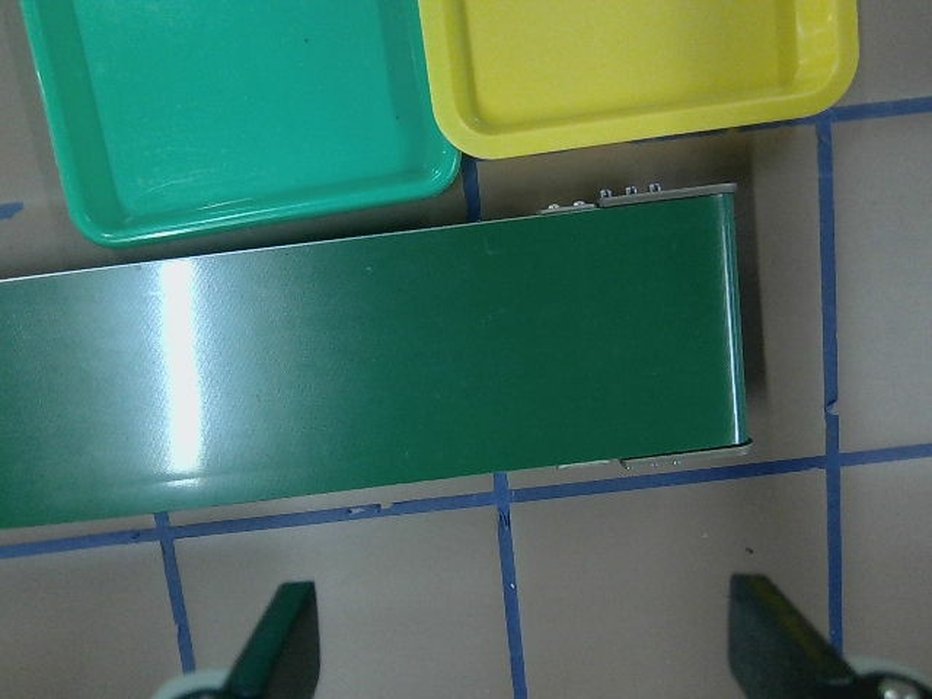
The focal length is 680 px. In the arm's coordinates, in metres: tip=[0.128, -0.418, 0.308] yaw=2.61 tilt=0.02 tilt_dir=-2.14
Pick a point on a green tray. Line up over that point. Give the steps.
Green tray: pixel (206, 115)
Spot straight below the gripper: (490, 410)
Offset right in the picture ~ -0.180 m
Offset up in the picture ~ 0.189 m
Picture right, in the arm's axes = (cos(yaw), sin(yaw)) = (cos(2.61), sin(2.61)) = (-0.862, 0.507)
Picture up, in the arm's axes = (-sin(yaw), cos(yaw)) = (-0.507, -0.862)
Move = offset right * picture right + offset up * picture up = -0.180 * (-0.862, 0.507) + 0.189 * (-0.507, -0.862) = (0.059, -0.254) m
New position = tip + move = (0.128, -0.418) + (0.059, -0.254) = (0.187, -0.672) m
Distance to move = sqrt(0.059**2 + (-0.254)**2) = 0.261 m
Lined up already (within 0.02 m)? 0.261 >= 0.02, so no
